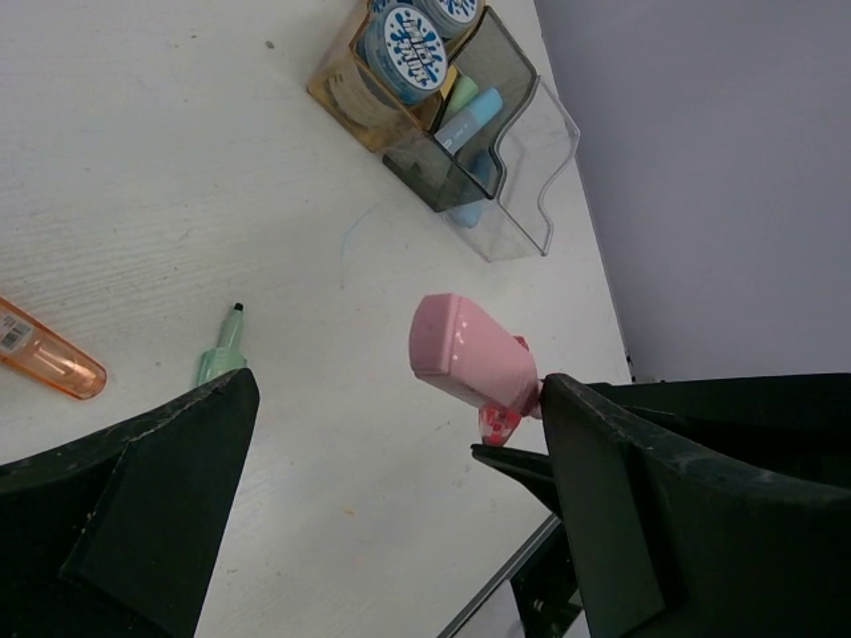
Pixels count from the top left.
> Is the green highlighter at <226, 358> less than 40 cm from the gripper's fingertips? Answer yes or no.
yes
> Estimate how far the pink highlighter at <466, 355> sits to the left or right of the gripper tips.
right by 1.7 cm
